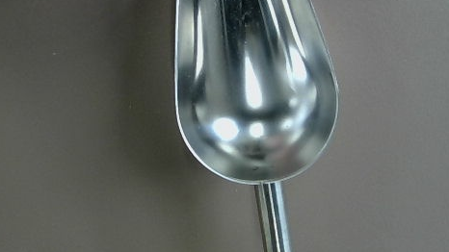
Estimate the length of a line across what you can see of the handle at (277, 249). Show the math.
Physical size ≈ 1.6 cm
Edges: (265, 251), (290, 248)
Size in pixels = √((290 - 265)² + (251 - 248)²) = 25 px
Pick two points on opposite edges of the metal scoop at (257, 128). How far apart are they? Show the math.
Physical size ≈ 9.1 cm
Edges: (180, 128), (332, 128)
Size in pixels = 332 - 180 = 152 px
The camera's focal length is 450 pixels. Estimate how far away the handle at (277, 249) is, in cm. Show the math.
Distance from the camera = focal length · physical size / size in pixels = 450 · 1.6 / 25 = 28.8 cm
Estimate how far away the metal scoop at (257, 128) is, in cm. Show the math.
Distance from the camera = focal length · physical size / size in pixels = 450 · 9.1 / 152 = 26.9 cm
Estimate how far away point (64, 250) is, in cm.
33.5
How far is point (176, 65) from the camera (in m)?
0.264
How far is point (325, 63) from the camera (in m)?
0.268
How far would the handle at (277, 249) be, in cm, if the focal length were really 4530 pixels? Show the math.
Distance from the camera = focal length · physical size / size in pixels = 4530 · 1.6 / 25 = 289.9 cm
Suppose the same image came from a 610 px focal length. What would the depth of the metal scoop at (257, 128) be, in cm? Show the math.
Distance from the camera = focal length · physical size / size in pixels = 610 · 9.1 / 152 = 36.5 cm
